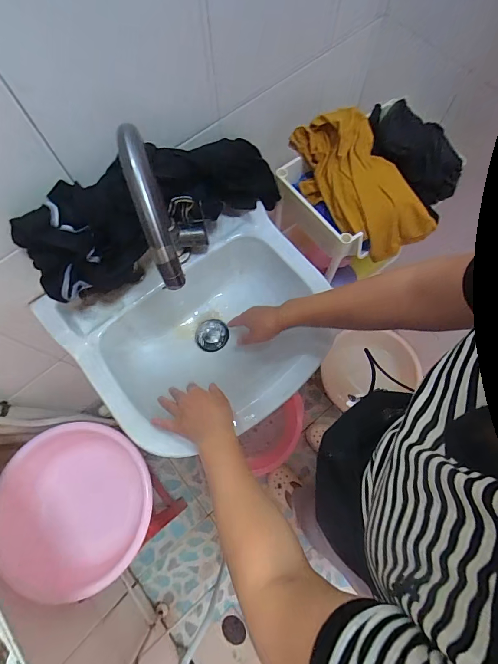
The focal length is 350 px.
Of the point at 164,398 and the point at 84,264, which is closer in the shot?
the point at 84,264

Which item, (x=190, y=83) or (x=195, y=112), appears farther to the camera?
(x=195, y=112)

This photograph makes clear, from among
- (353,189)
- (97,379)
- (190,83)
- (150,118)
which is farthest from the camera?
(353,189)

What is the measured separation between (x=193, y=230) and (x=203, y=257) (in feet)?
0.257

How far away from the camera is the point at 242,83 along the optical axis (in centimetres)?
55.5

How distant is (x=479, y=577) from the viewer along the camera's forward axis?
16.3 cm

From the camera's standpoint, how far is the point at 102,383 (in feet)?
1.951

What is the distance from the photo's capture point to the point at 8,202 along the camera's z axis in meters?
0.476

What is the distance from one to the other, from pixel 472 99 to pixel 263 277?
1.906 ft

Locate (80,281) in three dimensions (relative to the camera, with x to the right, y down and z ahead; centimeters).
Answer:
(-25.0, -7.5, 51.2)

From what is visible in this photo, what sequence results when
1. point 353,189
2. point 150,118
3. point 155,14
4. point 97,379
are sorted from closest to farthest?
point 155,14, point 150,118, point 97,379, point 353,189

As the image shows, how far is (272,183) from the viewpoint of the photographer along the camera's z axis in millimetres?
662

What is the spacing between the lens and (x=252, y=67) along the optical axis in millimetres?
544

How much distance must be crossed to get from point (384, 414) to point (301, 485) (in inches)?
36.16

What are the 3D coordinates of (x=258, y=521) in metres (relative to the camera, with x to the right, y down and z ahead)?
(0.009, 0.190, 0.347)

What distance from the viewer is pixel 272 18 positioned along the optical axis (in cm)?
48.8

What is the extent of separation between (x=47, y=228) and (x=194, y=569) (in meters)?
1.286

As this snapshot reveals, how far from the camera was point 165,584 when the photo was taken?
4.105 feet

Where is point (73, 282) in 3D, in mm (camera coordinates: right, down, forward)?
(-255, -72, 505)

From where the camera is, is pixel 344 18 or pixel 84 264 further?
pixel 344 18

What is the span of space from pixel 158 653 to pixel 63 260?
53.48 inches

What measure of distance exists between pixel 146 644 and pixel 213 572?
0.918ft

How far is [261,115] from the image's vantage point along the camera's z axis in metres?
0.688
